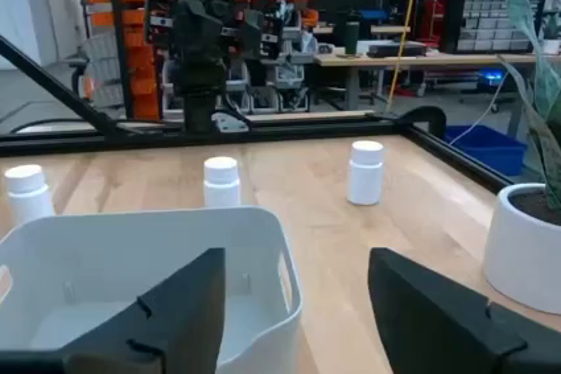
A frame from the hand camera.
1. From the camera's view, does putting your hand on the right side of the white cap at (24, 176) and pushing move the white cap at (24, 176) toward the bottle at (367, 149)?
no
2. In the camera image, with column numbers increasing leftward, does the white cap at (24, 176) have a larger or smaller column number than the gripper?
larger
